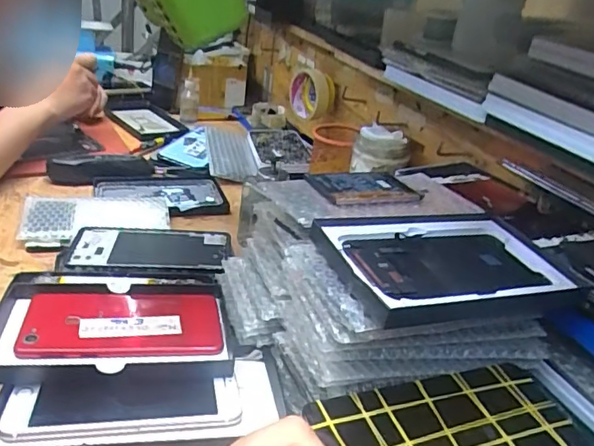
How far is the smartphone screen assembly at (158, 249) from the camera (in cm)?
55.2
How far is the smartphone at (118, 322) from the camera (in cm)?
42.6
